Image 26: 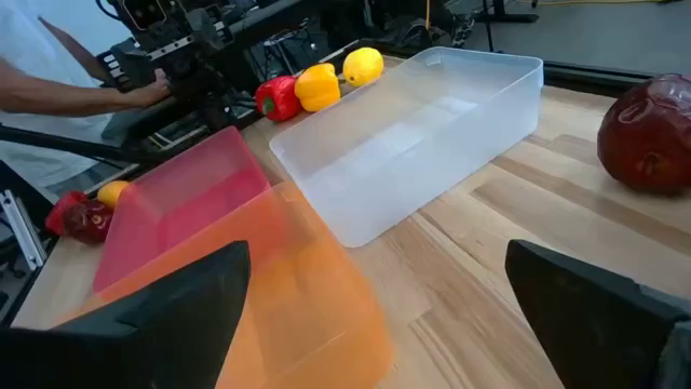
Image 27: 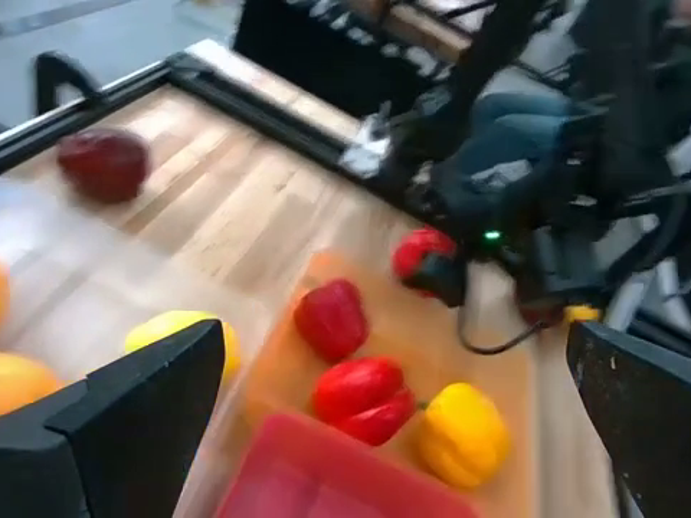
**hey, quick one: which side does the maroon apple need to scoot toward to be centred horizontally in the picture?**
right

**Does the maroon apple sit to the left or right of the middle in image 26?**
right

